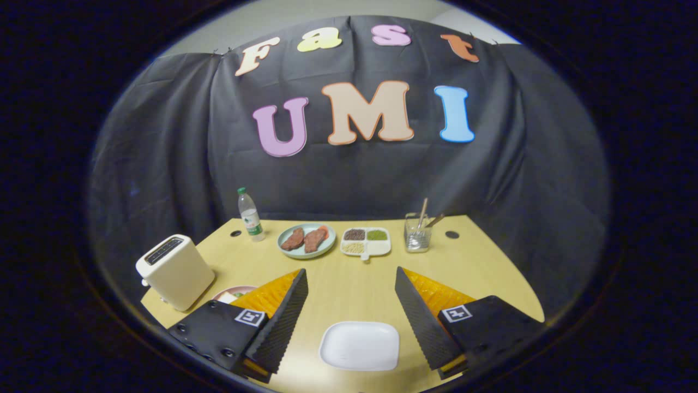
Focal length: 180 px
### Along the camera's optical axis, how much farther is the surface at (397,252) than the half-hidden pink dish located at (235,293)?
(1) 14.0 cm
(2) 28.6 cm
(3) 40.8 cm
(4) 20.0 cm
(4) 20.0 cm

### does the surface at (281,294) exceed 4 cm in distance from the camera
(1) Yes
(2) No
(1) Yes

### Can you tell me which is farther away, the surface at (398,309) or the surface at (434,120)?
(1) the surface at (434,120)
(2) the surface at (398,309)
(1) the surface at (434,120)

